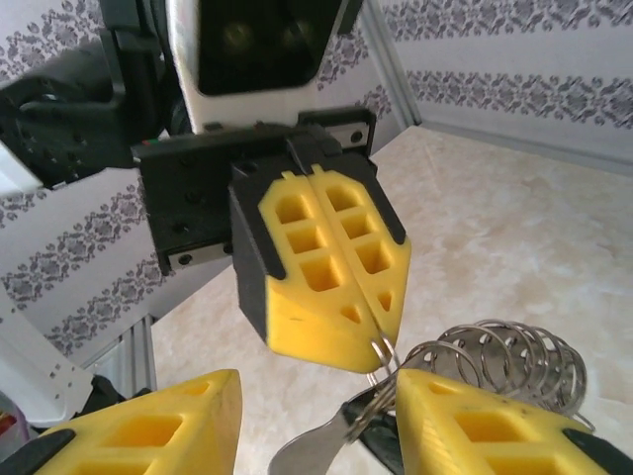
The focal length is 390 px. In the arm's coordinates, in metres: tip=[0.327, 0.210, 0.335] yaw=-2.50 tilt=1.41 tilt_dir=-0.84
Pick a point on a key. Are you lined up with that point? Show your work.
Key: pixel (331, 447)
Where the gripper would land, going straight down: below the image
Offset right in the image ≈ -0.014 m
Offset up in the image ≈ 0.006 m
Image right, in the arm's axes = (cos(yaw), sin(yaw)) = (cos(-2.50), sin(-2.50)) = (-0.801, -0.598)
Image up, in the arm's axes = (-sin(yaw), cos(yaw)) = (0.598, -0.801)
Move = offset right × image right + offset up × image up = -0.014 × (-0.801, -0.598) + 0.006 × (0.598, -0.801) = (0.015, 0.004) m
Goal = tip + move = (0.327, 0.210) + (0.015, 0.004) = (0.342, 0.214) m
Length of the move = √(0.015² + 0.004²) = 0.016 m
Lined up (within 0.02 m)? 0.016 < 0.02, so yes
